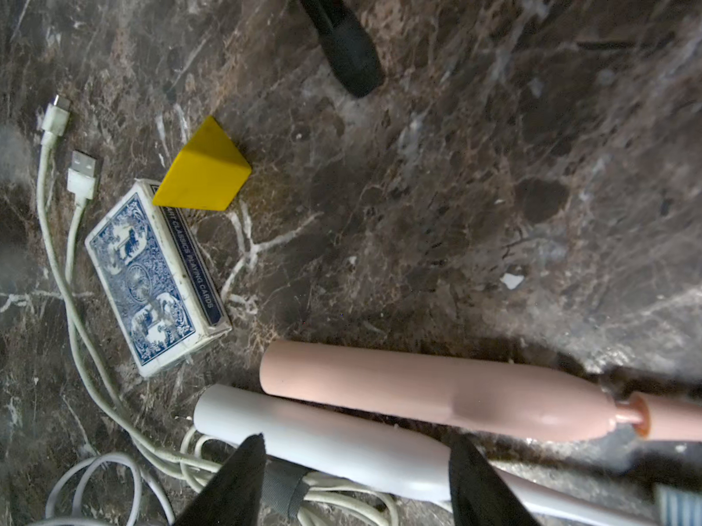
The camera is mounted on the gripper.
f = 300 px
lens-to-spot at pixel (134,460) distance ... 22.4 centimeters
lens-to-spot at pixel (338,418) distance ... 13.9 centimeters
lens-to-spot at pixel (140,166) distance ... 19.1 centimeters
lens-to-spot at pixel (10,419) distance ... 29.8 centimeters
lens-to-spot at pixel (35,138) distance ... 23.3 centimeters
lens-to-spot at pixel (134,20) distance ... 18.1 centimeters
